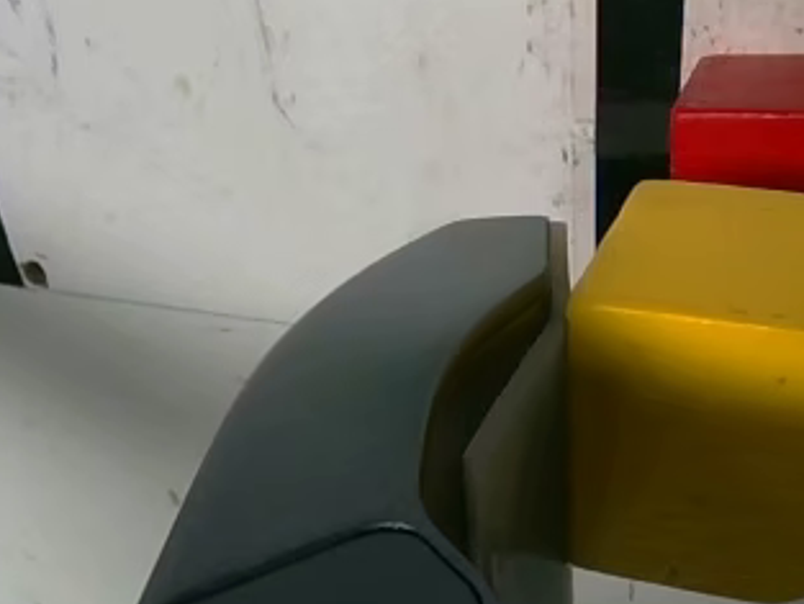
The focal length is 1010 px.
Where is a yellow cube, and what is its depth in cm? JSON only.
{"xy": [756, 343], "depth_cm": 10.6}
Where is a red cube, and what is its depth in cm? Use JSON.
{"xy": [761, 122], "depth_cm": 16.6}
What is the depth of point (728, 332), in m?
0.107
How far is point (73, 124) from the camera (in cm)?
26.0
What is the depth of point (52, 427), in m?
0.322
